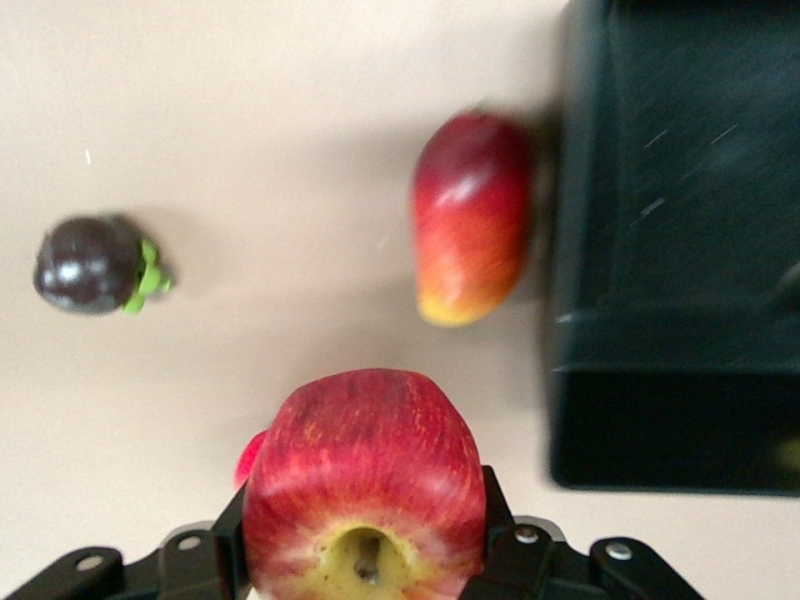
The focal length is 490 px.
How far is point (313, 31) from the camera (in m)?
0.25
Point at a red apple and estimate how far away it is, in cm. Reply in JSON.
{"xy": [365, 496], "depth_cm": 11.5}
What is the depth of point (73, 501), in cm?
46.6
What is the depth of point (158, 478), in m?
0.44
